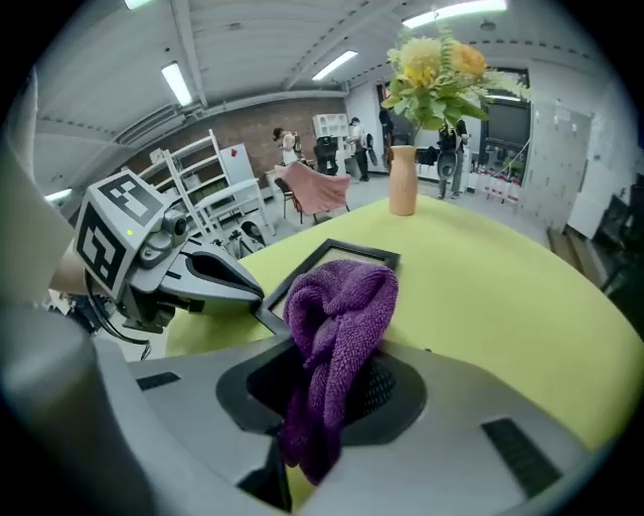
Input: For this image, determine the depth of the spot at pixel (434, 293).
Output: 14.6 cm
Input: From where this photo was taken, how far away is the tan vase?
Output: 23.9 cm
